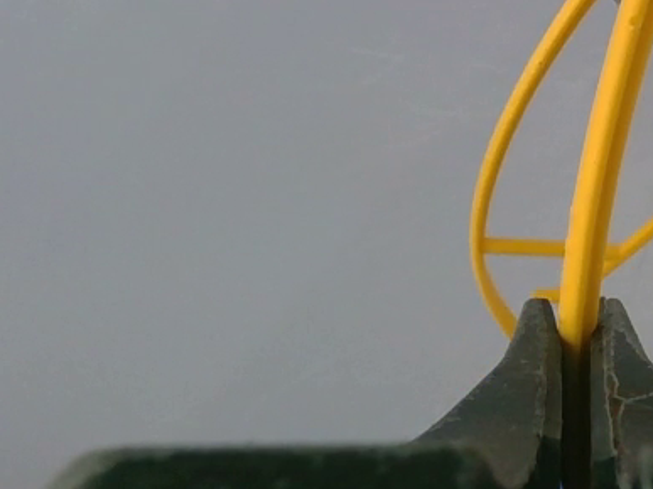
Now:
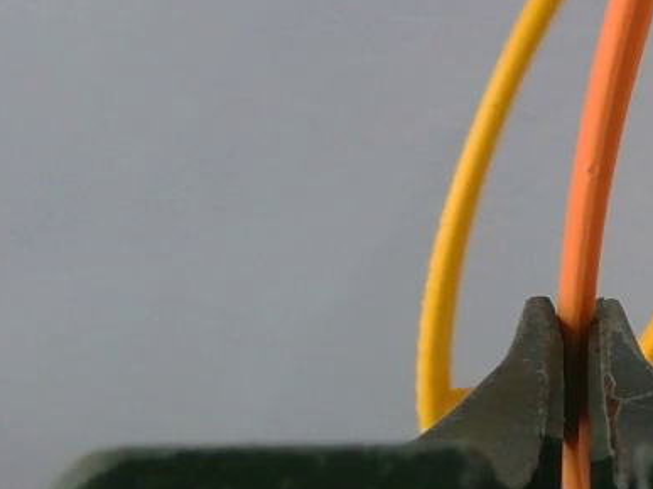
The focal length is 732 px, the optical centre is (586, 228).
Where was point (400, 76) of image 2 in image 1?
[357, 108]
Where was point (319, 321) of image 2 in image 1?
[248, 351]
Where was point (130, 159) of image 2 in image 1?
[64, 168]
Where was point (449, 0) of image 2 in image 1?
[412, 39]
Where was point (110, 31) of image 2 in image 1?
[61, 36]
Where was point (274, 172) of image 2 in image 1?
[217, 193]
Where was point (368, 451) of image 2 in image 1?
on the gripper
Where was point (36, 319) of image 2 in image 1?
out of view
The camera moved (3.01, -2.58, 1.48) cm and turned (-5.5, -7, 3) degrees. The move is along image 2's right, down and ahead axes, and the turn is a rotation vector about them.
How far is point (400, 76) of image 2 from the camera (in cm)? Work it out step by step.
Match in image 1: (357, 108)
Lens distortion: small
Without the rotation = (357, 108) rotated by (5.5, 7, -3) degrees = (441, 49)
Disparity in x = 441 - 400 = 41 px
Pixels from centre = 441 - 586 = -145 px
Depth = (focal length · move right - pixels from centre · move ahead) / disparity = (732 · 3.01 - (-145) · 1.48) / 41 = (2203.32 - (-214.6)) / 41 = 2417.92 / 41 = 59.0 cm
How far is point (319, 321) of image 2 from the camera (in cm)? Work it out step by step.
Match in image 1: (248, 351)
Lens distortion: small
Without the rotation = (248, 351) rotated by (5.5, 7, -3) degrees = (359, 290)
Disparity in x = 359 - 319 = 40 px
Pixels from centre = 359 - 586 = -227 px
Depth = (focal length · move right - pixels from centre · move ahead) / disparity = (732 · 3.01 - (-227) · 1.48) / 40 = (2203.32 - (-335.96)) / 40 = 2539.28 / 40 = 63.5 cm
